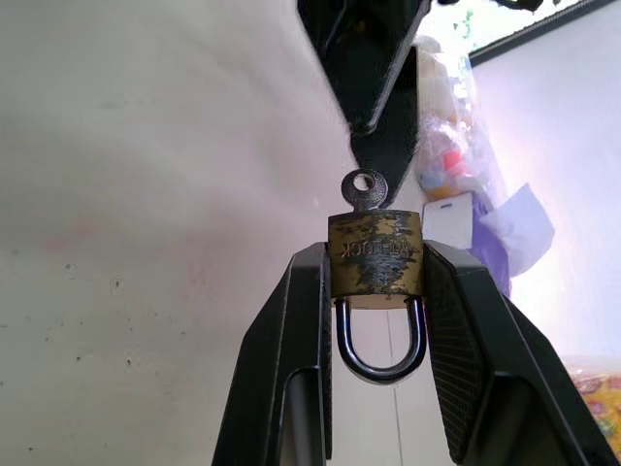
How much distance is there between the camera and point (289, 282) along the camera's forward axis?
7.9 cm

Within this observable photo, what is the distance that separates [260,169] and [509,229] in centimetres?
28.6

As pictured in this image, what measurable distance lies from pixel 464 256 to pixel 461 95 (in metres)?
0.445

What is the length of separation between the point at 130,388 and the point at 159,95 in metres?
0.127

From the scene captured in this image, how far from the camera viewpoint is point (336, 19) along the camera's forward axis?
104 millimetres

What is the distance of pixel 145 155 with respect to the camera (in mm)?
162

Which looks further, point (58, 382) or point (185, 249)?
point (185, 249)

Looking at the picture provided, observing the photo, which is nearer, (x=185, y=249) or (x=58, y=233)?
(x=58, y=233)

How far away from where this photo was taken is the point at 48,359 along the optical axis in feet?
0.373

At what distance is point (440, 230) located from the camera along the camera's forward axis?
0.394m

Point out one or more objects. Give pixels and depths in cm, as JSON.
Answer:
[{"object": "key", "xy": [364, 189], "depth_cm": 10.9}, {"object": "brass padlock", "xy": [375, 254], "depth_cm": 9.0}]

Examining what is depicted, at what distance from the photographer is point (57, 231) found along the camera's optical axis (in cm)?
12.6

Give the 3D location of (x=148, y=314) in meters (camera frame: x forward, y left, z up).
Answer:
(0.145, 0.060, -0.031)

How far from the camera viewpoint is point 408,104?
128 mm

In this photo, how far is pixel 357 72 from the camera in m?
0.102

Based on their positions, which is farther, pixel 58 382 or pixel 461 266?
pixel 58 382

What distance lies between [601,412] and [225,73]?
436mm

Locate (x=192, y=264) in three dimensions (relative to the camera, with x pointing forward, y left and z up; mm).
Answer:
(168, 50, -14)
